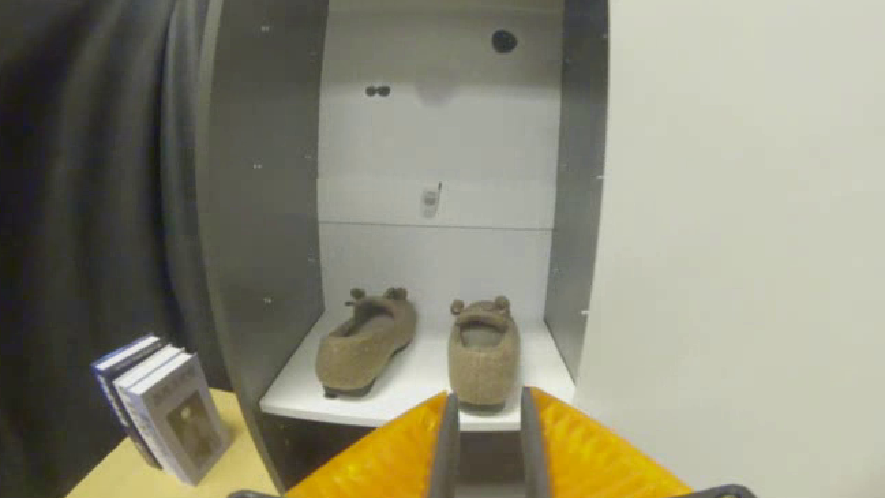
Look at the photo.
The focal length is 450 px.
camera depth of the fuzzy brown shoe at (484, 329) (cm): 52
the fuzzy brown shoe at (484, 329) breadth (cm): 7
